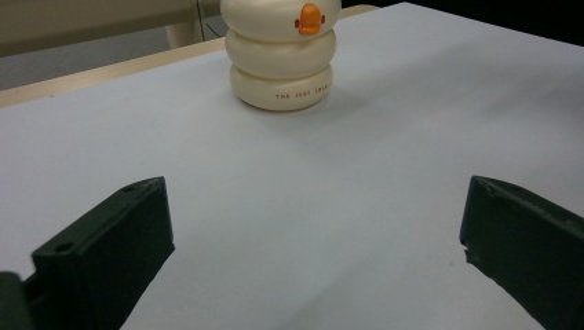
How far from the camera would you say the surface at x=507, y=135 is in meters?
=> Depth: 0.268 m.
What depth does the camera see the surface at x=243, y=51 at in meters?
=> 0.254 m from the camera.
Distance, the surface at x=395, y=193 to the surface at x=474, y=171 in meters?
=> The distance is about 0.073 m.
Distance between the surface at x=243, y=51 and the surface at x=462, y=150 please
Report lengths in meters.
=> Estimated: 0.204 m.
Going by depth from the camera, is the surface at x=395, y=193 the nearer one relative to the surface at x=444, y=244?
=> no
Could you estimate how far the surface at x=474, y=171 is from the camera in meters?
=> 0.234 m or so.
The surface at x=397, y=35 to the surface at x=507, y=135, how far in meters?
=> Approximately 0.250 m.
